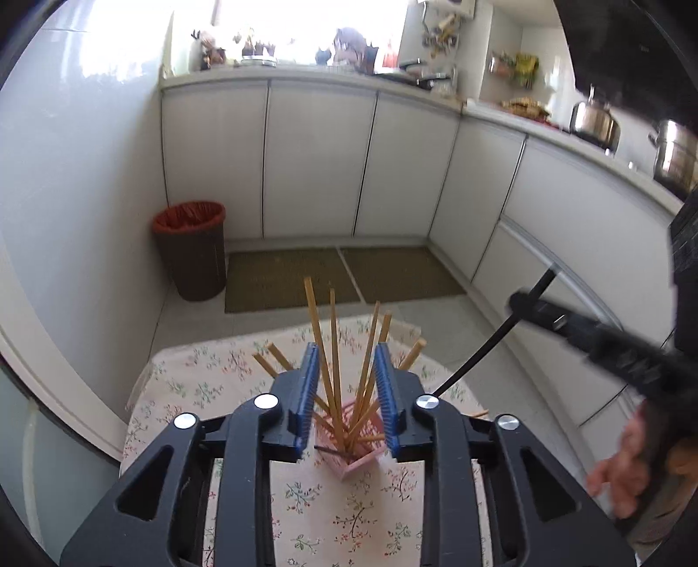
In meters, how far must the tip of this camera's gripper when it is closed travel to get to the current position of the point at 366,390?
0.178

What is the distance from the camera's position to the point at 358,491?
0.288 meters

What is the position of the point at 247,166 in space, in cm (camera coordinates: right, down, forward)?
(-37.6, -44.2, 88.2)

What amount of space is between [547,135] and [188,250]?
1182 millimetres

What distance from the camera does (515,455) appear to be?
5.3 cm

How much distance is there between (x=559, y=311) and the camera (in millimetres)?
112

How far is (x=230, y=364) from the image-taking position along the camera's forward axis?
1.355 ft

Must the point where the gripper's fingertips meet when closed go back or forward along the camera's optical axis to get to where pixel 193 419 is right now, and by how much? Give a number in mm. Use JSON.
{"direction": "back", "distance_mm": 63}

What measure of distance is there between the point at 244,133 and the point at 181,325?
70.4 centimetres

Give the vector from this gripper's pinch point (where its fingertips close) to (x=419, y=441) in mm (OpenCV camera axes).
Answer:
(22, 13, -60)

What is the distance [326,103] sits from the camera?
2.654 feet

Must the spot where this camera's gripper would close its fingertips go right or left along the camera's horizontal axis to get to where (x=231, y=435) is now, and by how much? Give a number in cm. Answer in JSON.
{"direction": "left", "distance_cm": 3.4}

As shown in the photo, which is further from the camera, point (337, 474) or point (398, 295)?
point (398, 295)

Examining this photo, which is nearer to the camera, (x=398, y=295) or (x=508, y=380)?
(x=508, y=380)

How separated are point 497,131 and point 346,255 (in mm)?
855

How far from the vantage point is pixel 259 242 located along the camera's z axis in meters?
1.118

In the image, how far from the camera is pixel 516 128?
2.272ft

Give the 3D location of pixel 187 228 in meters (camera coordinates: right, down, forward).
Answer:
(-0.478, -0.168, 0.685)

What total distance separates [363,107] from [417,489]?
110.9 centimetres

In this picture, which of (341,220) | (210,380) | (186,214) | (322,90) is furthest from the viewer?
(341,220)

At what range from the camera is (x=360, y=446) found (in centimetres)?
28.6

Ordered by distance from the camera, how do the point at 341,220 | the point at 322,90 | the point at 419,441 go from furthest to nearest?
the point at 341,220, the point at 322,90, the point at 419,441

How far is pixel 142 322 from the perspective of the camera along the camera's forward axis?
0.634 metres

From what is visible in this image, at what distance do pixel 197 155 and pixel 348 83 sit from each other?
607 millimetres

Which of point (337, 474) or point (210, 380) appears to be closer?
point (337, 474)

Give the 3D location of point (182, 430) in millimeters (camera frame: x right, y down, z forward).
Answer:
(-51, 45, 62)

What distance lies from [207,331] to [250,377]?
481 mm
